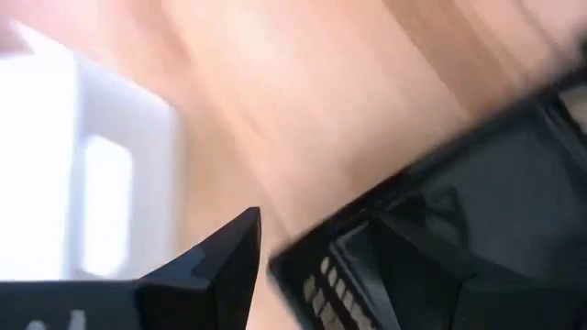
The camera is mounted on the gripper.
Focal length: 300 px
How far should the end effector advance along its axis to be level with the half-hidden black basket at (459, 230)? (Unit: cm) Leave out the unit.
3.2
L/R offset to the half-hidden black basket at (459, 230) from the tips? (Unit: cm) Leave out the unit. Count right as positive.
7.3
